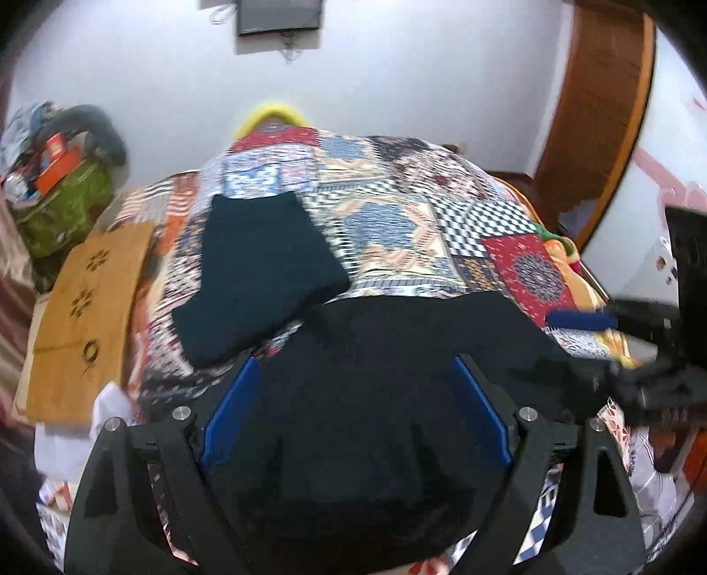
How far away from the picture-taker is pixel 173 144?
1.066 meters

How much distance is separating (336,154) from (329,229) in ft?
0.998

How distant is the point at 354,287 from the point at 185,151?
141.9cm

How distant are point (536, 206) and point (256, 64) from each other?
6.993 feet

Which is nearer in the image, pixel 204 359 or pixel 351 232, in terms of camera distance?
pixel 204 359

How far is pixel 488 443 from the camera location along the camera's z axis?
69 mm

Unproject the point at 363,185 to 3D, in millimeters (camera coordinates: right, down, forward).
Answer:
(20, -219, 571)

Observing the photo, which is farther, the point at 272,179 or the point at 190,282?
the point at 272,179

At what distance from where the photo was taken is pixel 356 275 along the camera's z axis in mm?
336

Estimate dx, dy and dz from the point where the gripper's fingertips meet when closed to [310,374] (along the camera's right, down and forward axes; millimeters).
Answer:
(-40, 45, 101)

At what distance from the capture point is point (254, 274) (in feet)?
1.248

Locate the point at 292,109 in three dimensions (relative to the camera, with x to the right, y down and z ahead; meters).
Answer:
(-0.331, -0.925, 1.193)

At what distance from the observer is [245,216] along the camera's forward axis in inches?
18.49

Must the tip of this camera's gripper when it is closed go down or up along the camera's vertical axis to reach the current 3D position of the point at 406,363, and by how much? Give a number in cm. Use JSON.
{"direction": "down", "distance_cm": 3.4}

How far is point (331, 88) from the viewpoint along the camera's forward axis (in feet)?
3.819

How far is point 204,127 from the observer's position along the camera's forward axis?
1081 mm

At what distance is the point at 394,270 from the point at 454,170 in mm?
409

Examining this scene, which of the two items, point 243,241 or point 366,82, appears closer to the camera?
point 243,241

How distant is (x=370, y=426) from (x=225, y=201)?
0.483 metres

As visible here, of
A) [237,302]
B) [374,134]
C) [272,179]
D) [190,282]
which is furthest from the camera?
[374,134]

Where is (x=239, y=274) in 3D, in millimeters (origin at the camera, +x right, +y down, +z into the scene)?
(-173, -16, 382)

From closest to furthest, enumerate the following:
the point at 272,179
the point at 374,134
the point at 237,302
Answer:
1. the point at 237,302
2. the point at 272,179
3. the point at 374,134

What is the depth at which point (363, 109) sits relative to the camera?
4.298ft

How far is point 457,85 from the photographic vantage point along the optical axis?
4.231 feet

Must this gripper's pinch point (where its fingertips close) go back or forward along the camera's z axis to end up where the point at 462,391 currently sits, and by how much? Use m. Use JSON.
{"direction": "back", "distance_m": 0.032}

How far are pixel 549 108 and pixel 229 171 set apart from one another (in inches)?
96.83

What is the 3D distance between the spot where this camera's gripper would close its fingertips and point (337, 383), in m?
0.104
